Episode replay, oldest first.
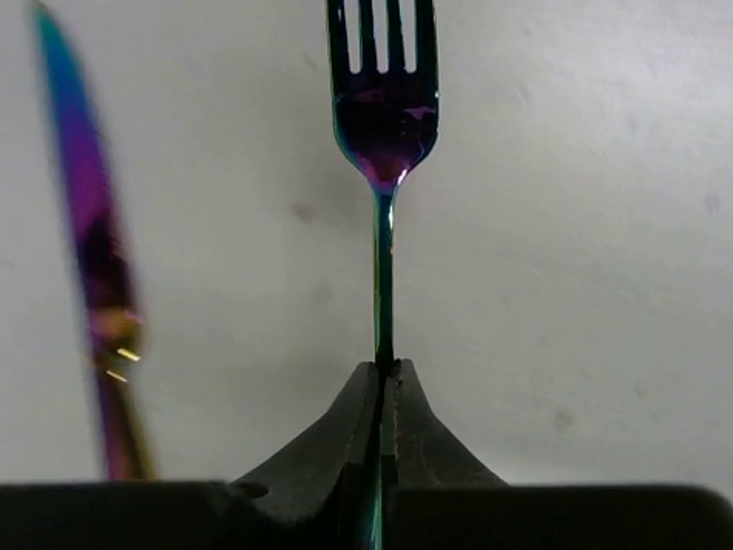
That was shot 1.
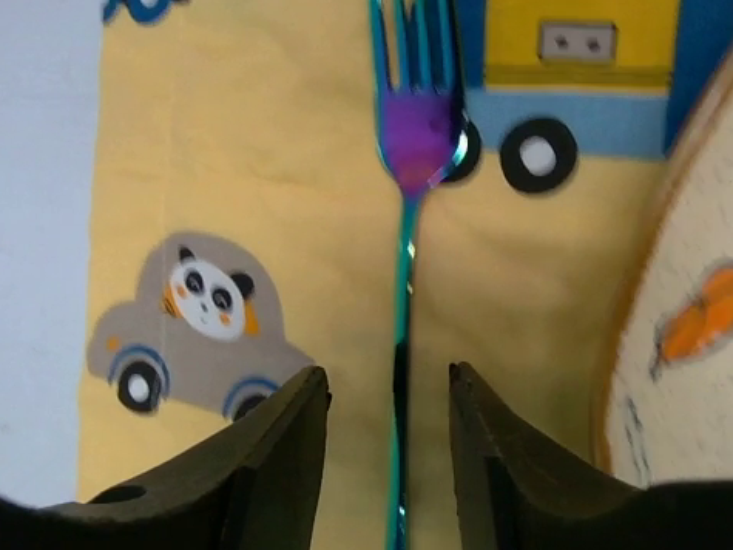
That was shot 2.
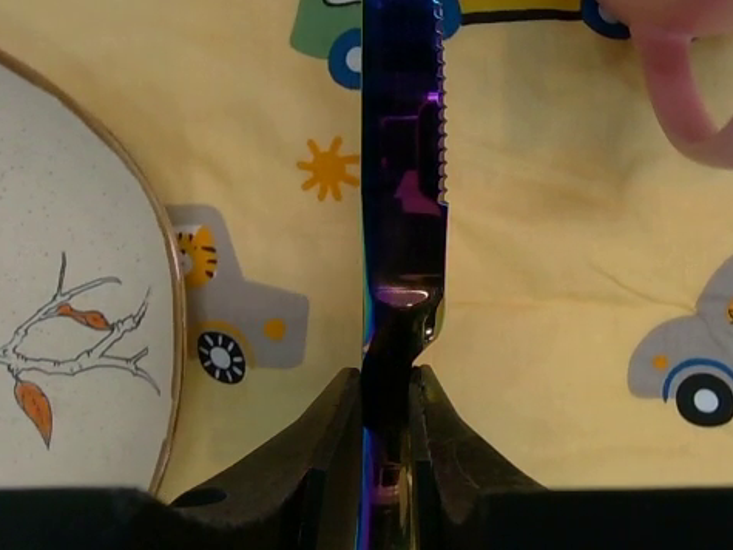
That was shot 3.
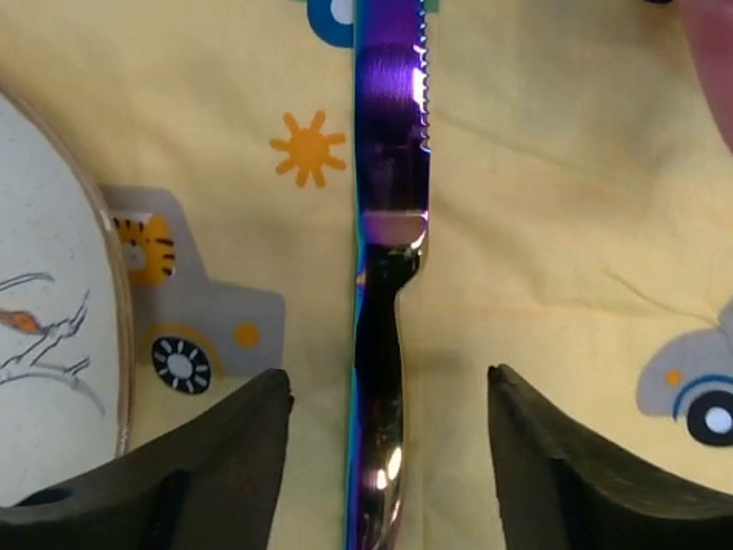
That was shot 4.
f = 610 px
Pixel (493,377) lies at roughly 14.1 centimeters from the camera.
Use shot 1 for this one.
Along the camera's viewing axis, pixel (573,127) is 18.6 centimeters out.
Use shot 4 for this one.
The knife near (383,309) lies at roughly 16.3 centimeters from the camera.
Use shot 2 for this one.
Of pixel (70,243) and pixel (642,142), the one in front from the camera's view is pixel (642,142).
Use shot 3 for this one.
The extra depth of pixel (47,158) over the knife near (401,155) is 5.6 centimeters.
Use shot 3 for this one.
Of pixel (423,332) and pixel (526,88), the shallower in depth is pixel (423,332).
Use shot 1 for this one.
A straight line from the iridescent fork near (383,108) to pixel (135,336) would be 12.5 centimeters long.
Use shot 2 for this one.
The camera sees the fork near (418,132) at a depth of 15.0 centimeters.
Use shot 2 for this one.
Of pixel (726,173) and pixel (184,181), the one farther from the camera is pixel (184,181).
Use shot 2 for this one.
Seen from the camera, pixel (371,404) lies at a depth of 15.9 centimeters.
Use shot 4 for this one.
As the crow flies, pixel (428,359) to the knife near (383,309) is 1.9 centimeters.
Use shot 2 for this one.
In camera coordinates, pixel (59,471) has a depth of 21.2 centimeters.
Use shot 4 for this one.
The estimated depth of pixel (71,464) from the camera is 16.6 centimeters.
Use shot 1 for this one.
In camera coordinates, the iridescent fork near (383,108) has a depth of 13.9 centimeters.
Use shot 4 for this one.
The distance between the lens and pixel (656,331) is 16.5 centimeters.
